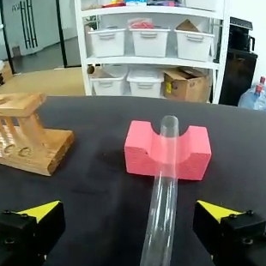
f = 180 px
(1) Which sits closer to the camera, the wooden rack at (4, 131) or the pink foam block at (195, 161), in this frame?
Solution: For the wooden rack at (4, 131) versus the pink foam block at (195, 161), closer to the camera is the pink foam block.
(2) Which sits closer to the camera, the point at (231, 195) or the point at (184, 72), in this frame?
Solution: For the point at (231, 195) versus the point at (184, 72), closer to the camera is the point at (231, 195).
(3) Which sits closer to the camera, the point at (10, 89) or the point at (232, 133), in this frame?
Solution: For the point at (10, 89) versus the point at (232, 133), closer to the camera is the point at (232, 133).
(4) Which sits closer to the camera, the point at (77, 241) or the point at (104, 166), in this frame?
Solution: For the point at (77, 241) versus the point at (104, 166), closer to the camera is the point at (77, 241).
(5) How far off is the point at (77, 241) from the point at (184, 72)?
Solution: From the point at (184, 72) to the point at (77, 241) it is 156.8 cm.
